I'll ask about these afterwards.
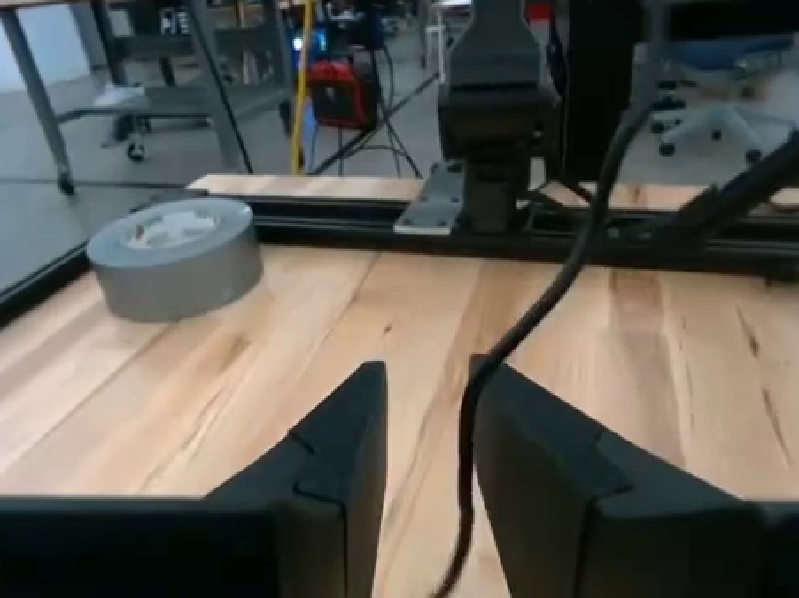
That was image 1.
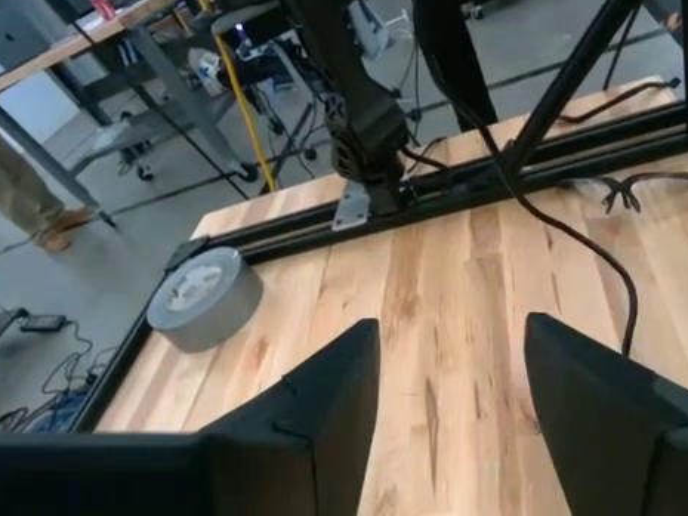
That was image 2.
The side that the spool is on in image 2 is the left.
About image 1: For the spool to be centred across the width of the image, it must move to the right.
